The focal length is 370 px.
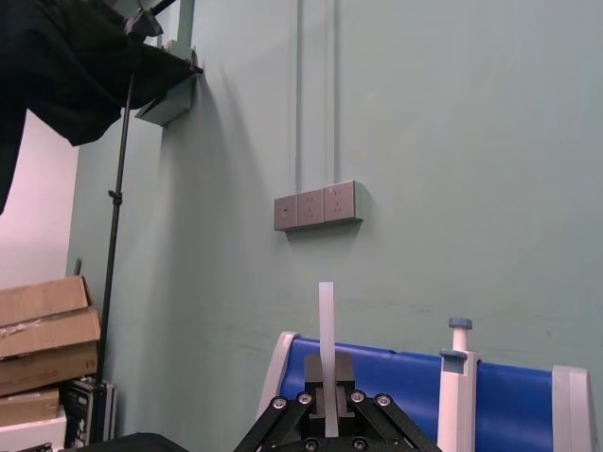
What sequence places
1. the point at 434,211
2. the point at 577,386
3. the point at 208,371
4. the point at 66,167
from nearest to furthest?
the point at 577,386
the point at 434,211
the point at 208,371
the point at 66,167

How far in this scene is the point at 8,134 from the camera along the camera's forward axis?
1.185 m

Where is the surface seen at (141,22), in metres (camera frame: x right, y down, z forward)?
(-0.499, -0.636, 1.166)

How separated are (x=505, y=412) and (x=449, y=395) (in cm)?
4.5

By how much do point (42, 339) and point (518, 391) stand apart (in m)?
1.842

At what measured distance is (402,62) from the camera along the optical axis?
85.1 cm

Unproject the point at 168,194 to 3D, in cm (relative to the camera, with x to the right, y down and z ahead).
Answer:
(-54.7, -13.1, 154.4)

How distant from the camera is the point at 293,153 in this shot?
3.461 ft

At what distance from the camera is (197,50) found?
1538mm

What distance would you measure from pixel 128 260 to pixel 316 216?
1.194 meters

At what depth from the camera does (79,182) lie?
246.3 cm

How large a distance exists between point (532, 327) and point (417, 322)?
20.3 cm

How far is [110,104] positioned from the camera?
4.056 feet

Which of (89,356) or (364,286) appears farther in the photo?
(89,356)

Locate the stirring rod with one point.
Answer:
(327, 339)

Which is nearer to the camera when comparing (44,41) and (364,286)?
(364,286)

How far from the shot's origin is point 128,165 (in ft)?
6.170

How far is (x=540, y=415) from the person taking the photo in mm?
262
